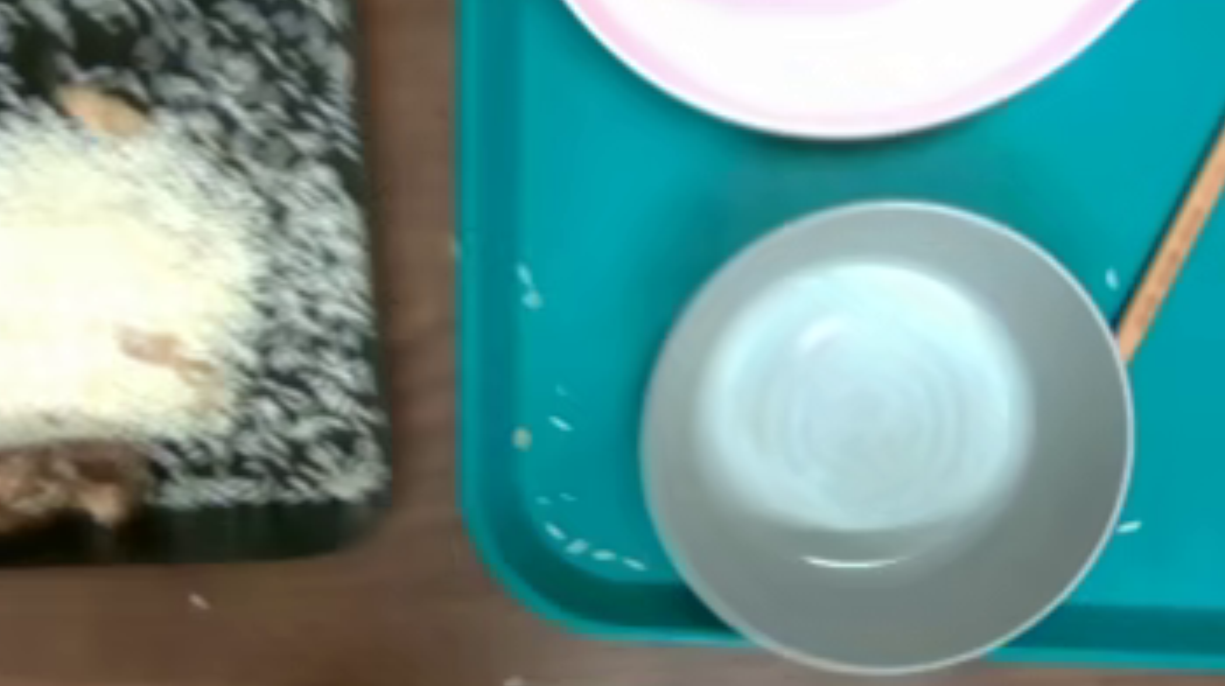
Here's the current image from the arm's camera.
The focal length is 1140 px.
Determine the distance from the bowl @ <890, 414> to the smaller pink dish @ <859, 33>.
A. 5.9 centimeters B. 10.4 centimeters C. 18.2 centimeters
B.
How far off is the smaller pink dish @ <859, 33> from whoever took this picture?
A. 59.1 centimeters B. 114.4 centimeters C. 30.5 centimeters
C.
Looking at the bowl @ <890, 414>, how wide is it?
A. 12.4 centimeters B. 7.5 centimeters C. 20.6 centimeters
A.
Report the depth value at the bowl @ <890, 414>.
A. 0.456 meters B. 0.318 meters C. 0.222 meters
B.
